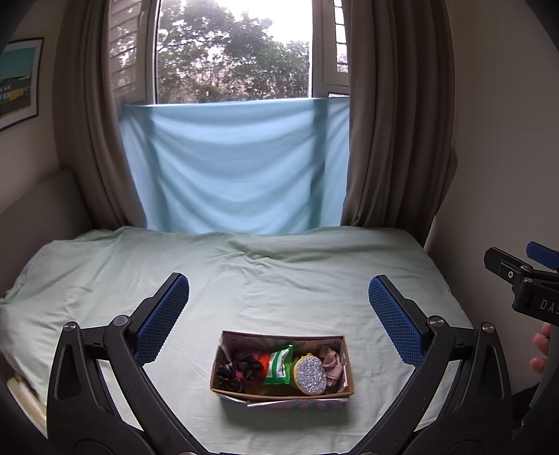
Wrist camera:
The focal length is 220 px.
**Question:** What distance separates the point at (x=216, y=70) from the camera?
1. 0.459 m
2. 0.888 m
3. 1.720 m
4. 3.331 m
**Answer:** 2.

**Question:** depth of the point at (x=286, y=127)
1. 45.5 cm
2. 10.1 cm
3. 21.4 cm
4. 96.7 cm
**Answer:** 4.

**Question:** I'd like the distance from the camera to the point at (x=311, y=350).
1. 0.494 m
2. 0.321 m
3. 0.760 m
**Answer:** 1.

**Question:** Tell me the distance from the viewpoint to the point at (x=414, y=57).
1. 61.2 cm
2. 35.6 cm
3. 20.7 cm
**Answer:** 1.

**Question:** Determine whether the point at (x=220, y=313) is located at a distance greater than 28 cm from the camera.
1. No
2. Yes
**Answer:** 2.

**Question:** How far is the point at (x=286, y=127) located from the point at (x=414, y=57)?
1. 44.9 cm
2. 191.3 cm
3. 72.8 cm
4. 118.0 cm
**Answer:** 3.

